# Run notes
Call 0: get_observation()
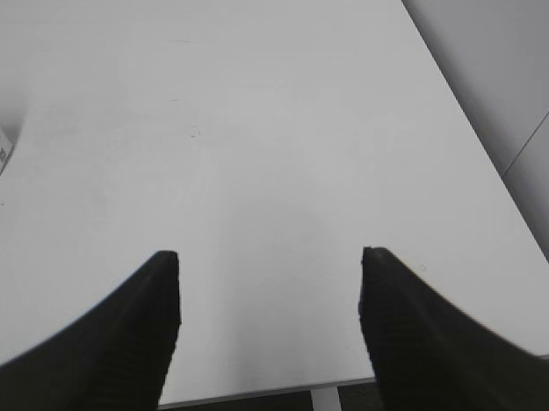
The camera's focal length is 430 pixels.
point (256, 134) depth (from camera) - 46.9 cm
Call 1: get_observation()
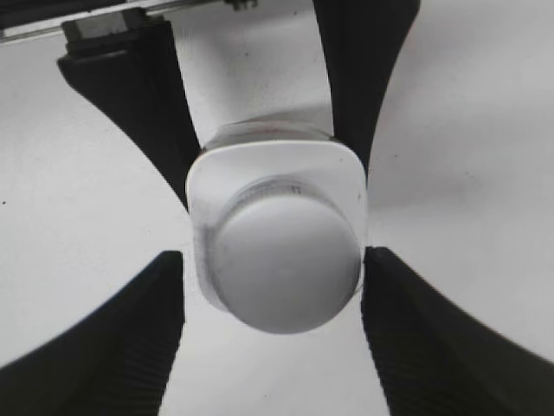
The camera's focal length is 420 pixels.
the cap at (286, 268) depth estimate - 9.9 cm
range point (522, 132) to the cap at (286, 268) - 18.8 cm
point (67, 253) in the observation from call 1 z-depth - 23.2 cm
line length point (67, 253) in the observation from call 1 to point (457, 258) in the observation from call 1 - 21.8 cm
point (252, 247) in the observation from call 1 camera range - 9.8 cm
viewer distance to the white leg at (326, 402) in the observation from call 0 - 33.6 cm
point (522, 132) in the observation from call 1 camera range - 22.8 cm
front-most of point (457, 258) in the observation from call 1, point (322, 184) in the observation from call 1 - Point (322, 184) in the observation from call 1
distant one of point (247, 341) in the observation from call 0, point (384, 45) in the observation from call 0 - Point (384, 45) in the observation from call 0
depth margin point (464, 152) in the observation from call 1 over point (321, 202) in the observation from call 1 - 13.3 cm
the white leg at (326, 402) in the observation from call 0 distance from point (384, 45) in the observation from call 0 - 44.8 cm
